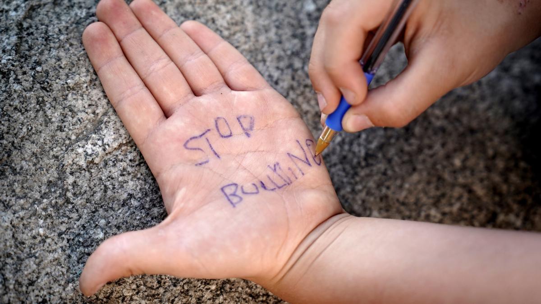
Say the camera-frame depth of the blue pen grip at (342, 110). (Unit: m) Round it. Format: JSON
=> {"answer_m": 0.25}
